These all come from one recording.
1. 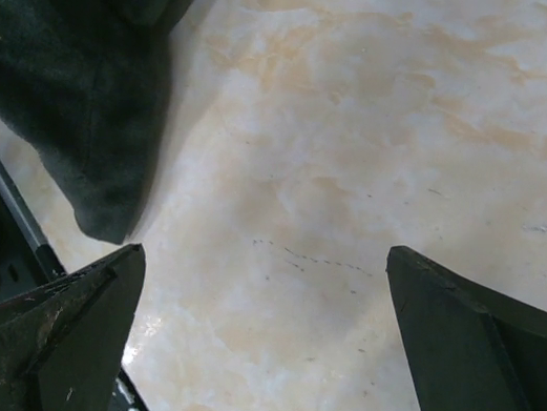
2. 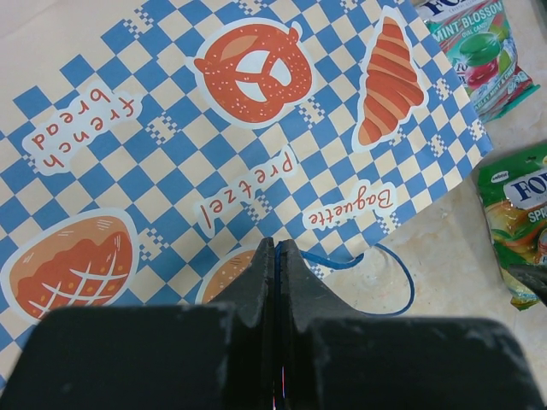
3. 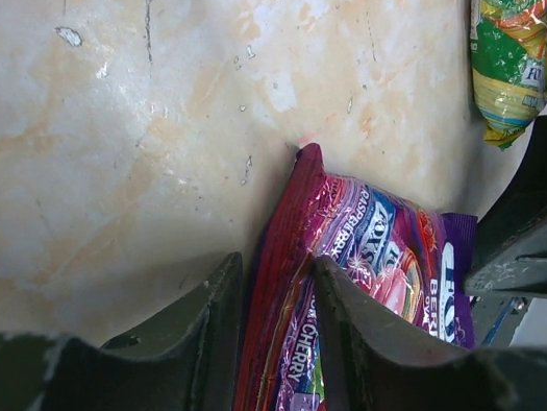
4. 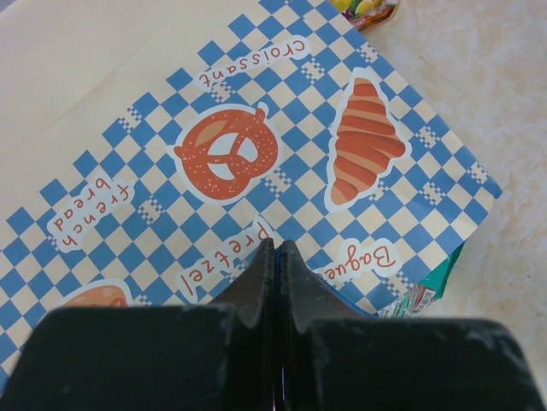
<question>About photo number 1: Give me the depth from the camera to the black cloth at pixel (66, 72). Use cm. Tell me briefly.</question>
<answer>It's 21.9 centimetres away.</answer>
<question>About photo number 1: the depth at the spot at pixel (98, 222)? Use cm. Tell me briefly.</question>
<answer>Depth: 26.2 centimetres.</answer>
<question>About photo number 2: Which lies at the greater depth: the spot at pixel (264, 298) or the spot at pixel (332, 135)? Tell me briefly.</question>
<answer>The spot at pixel (332, 135) is the farther one.</answer>
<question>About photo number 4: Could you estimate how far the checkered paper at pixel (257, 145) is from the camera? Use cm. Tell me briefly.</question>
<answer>It's about 18.3 centimetres away.</answer>
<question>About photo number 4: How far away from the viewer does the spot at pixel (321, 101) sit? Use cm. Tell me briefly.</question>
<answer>18.6 centimetres.</answer>
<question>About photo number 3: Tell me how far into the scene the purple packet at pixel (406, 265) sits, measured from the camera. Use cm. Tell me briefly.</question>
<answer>Close to 18.0 centimetres.</answer>
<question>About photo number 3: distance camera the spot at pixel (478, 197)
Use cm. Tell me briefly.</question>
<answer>That's 29.7 centimetres.</answer>
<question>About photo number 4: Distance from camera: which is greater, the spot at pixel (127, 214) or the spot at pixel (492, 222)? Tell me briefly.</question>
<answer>The spot at pixel (492, 222) is the farther one.</answer>
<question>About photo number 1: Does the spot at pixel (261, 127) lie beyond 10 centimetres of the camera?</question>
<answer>Yes.</answer>
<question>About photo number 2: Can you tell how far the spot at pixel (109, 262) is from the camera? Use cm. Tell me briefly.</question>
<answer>Roughly 16.1 centimetres from the viewpoint.</answer>
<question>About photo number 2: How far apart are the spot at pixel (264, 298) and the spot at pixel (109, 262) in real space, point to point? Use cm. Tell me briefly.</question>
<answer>approx 10.8 centimetres</answer>
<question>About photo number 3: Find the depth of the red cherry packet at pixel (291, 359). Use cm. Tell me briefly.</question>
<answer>Depth: 13.8 centimetres.</answer>
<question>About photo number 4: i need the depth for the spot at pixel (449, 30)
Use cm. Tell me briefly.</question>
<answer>Maybe 36.3 centimetres.</answer>
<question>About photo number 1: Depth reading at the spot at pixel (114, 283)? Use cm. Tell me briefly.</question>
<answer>Somewhere near 12.4 centimetres.</answer>
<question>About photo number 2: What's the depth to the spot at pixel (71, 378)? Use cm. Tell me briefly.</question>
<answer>Looks like 3.1 centimetres.</answer>
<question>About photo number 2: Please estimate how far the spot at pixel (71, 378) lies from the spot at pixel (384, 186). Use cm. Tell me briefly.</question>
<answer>The distance is about 17.4 centimetres.</answer>
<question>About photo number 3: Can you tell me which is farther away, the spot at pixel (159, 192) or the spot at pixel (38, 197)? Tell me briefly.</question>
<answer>The spot at pixel (159, 192), by depth.</answer>
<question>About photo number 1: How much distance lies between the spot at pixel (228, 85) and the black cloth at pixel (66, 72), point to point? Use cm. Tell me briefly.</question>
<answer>~9.1 centimetres</answer>
